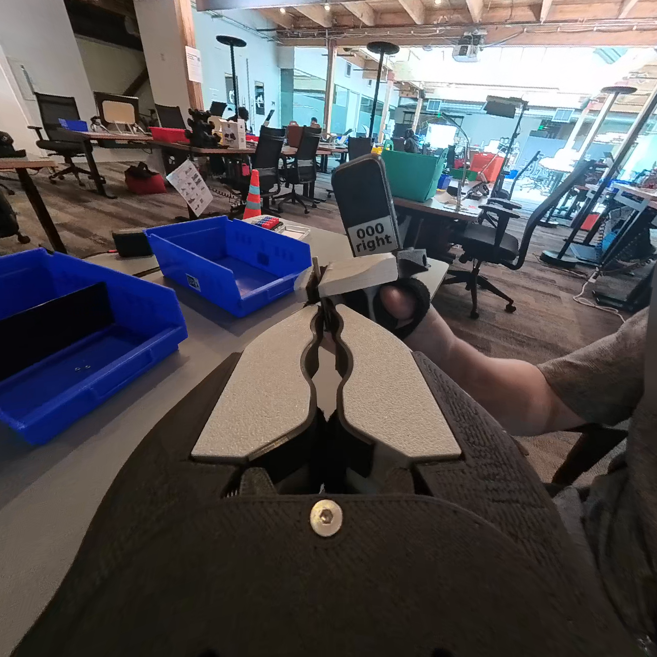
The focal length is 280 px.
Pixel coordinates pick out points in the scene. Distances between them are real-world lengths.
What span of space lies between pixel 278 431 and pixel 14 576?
321 mm

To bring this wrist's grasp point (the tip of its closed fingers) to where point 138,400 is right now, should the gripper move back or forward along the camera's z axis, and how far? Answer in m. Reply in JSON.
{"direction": "forward", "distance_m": 0.212}

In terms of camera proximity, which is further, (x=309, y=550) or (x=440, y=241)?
(x=440, y=241)

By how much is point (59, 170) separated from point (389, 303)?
6496 millimetres

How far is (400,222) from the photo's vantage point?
2.464 meters

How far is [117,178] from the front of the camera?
4597 millimetres

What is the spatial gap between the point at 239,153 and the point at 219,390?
3535 millimetres

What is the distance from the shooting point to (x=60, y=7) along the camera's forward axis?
188.56 inches

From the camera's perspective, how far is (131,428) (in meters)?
0.323

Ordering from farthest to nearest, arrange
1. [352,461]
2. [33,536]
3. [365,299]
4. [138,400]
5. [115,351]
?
[115,351] > [138,400] > [33,536] > [365,299] > [352,461]

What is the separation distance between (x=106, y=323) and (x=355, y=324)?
0.507 meters

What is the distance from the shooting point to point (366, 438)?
6.7cm

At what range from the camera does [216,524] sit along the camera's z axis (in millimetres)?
49

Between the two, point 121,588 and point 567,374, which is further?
point 567,374

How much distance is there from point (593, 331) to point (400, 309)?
2.710m

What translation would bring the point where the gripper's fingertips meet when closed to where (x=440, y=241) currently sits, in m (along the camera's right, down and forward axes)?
(1.121, -0.855, 2.604)

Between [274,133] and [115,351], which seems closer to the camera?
[115,351]

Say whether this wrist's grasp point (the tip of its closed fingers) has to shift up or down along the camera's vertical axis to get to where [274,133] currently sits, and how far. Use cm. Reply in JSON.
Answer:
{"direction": "up", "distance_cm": 196.3}

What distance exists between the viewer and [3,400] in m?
0.333

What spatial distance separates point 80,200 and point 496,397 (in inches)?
190.72

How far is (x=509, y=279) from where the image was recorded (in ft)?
8.996

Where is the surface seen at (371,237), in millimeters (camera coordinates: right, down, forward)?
(38, -81, 247)

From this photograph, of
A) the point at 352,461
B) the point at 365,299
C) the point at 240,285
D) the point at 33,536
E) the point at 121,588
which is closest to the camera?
the point at 121,588

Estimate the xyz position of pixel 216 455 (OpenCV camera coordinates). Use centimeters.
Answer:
(-2.6, 2.9, 6.4)

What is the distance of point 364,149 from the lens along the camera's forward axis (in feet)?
8.098

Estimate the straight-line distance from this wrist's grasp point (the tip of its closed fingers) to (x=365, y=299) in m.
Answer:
0.032

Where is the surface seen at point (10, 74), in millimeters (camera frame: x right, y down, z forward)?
(-5008, -4006, 4340)
